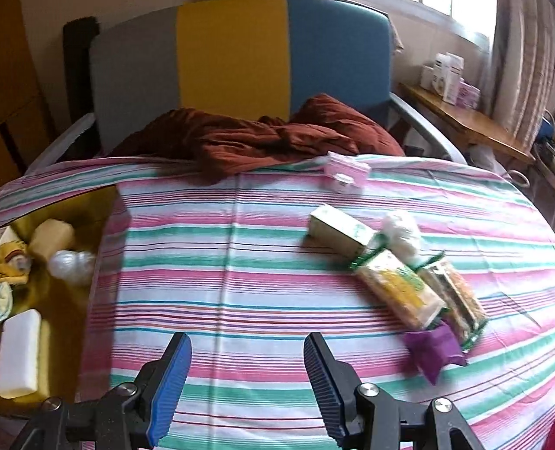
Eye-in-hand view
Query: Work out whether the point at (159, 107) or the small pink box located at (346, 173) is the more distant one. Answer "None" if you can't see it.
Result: the point at (159, 107)
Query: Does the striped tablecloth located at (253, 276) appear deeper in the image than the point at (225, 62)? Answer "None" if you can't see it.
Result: nope
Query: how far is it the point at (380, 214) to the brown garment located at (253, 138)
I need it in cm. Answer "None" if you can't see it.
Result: 21.6 cm
